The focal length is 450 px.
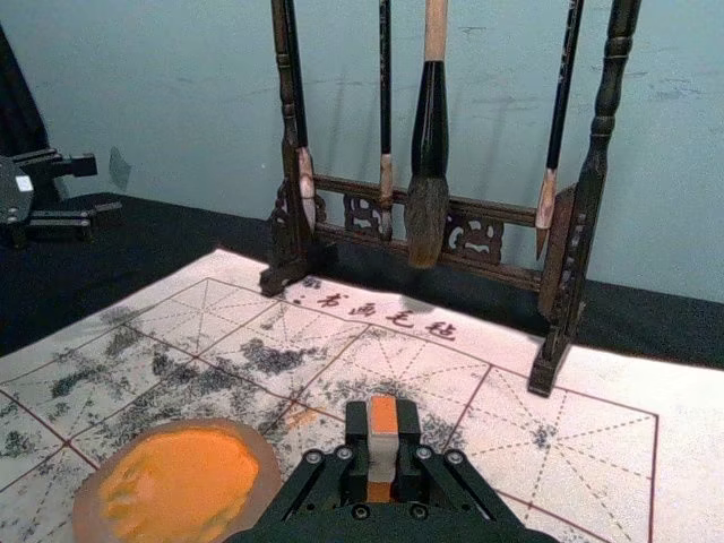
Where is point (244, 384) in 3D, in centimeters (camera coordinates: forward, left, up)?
(31.3, 8.0, -7.9)

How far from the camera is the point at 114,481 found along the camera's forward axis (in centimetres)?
22.9

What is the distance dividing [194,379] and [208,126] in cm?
40.3

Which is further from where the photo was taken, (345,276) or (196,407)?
(345,276)

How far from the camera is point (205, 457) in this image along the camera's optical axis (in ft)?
0.782

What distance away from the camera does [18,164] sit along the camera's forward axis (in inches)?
13.39

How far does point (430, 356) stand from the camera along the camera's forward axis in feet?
1.068

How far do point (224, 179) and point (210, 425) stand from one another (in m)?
0.442

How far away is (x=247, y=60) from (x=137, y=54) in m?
0.202

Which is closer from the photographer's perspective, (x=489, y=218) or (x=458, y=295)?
(x=489, y=218)

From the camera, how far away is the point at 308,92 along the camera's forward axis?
1.648ft

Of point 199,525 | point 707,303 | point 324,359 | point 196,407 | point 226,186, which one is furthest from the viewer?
point 226,186

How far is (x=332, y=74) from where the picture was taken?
479 mm

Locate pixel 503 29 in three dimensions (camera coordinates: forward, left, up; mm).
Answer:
(379, -124, 208)

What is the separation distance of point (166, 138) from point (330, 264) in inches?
14.23

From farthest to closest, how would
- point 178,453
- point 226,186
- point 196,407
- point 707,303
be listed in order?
point 226,186 > point 707,303 > point 196,407 > point 178,453

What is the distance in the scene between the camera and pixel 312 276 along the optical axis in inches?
17.90

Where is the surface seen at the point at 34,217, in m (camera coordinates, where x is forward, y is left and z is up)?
(0.305, 0.224, 0.037)

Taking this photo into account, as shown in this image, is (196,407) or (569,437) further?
(196,407)

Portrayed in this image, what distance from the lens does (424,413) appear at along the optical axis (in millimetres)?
277

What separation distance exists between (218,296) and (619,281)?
37.5 cm

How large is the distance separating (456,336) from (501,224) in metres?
0.093

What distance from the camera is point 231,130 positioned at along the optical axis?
584 millimetres
